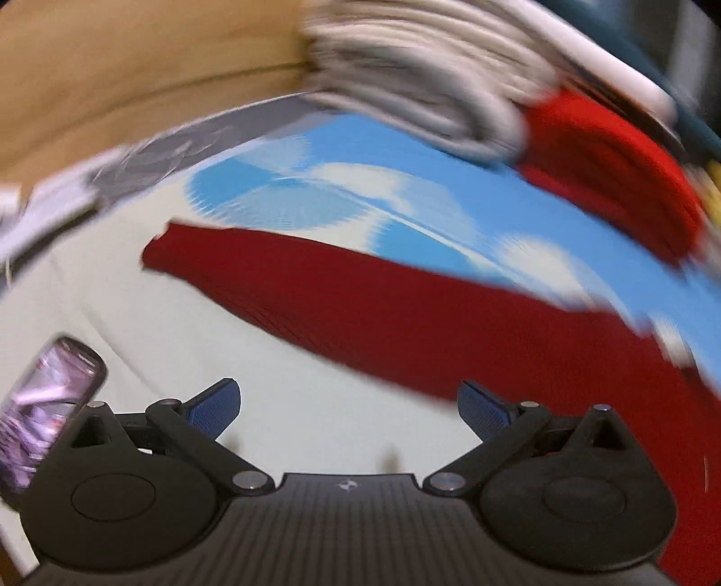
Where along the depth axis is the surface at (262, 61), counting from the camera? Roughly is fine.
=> Depth: 63 cm.
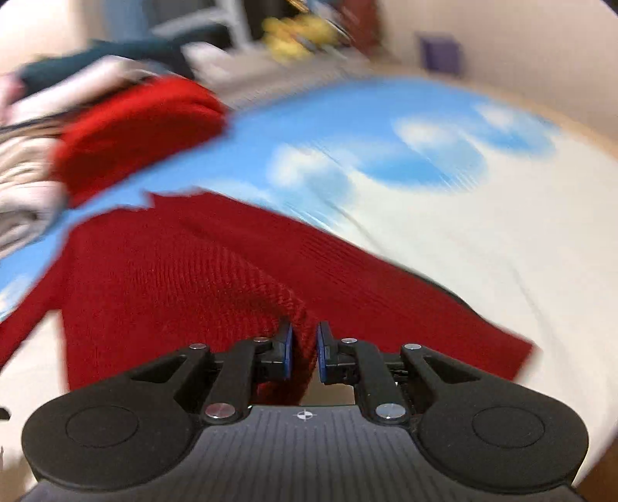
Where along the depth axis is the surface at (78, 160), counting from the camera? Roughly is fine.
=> Depth: 61 cm.
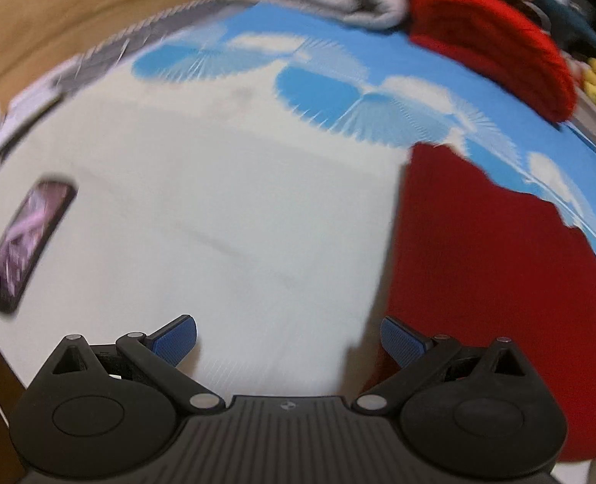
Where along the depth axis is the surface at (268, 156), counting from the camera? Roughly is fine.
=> Depth: 28 cm.
